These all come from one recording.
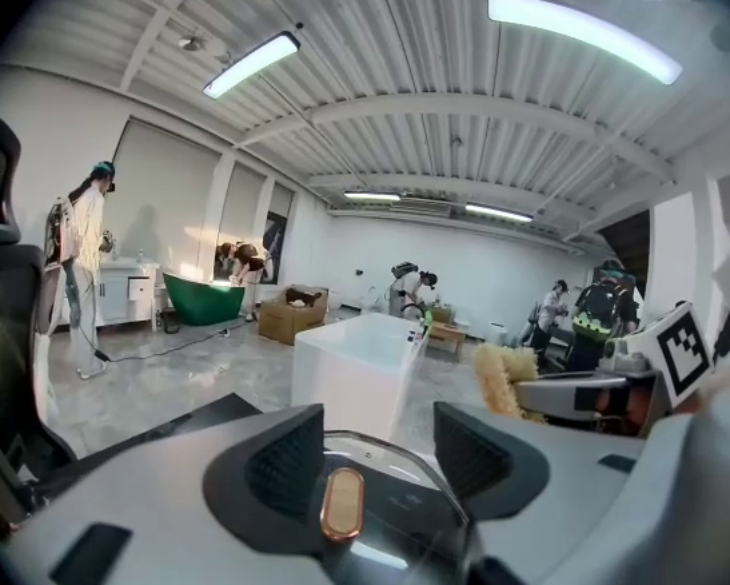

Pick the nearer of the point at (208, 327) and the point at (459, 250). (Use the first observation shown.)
the point at (208, 327)
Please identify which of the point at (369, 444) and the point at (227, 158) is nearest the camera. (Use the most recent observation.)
the point at (369, 444)
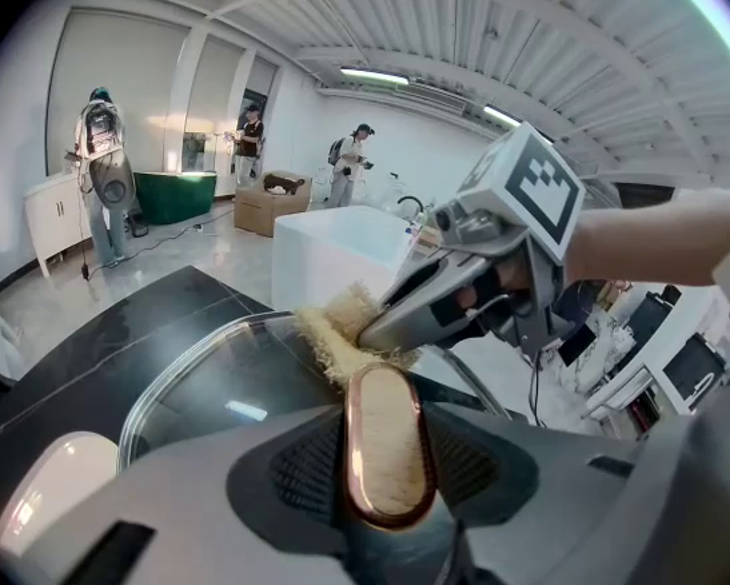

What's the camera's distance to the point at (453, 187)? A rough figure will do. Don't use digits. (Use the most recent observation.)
twelve feet
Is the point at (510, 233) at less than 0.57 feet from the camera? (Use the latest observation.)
yes
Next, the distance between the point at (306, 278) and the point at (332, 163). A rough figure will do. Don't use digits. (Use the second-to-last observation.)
nine feet
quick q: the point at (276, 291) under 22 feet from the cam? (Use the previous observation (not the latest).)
yes
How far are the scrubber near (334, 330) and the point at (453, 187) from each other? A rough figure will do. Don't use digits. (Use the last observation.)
fifteen feet
